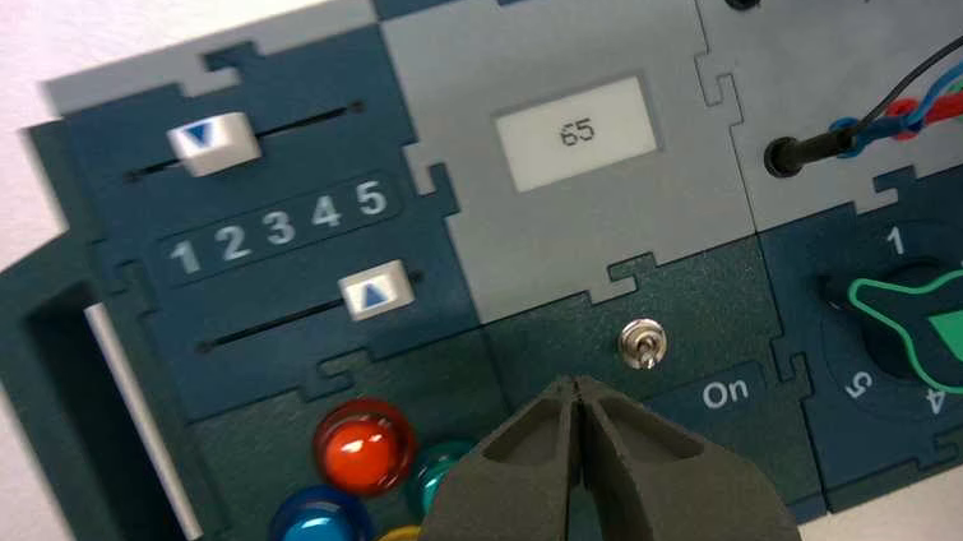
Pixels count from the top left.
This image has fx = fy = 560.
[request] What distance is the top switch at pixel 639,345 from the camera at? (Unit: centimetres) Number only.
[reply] 18.7
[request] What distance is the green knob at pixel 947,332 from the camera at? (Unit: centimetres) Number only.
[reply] 17.8
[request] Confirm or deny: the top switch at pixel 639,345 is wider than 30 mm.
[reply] no
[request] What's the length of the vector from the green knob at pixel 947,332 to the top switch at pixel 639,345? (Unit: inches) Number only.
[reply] 3.9
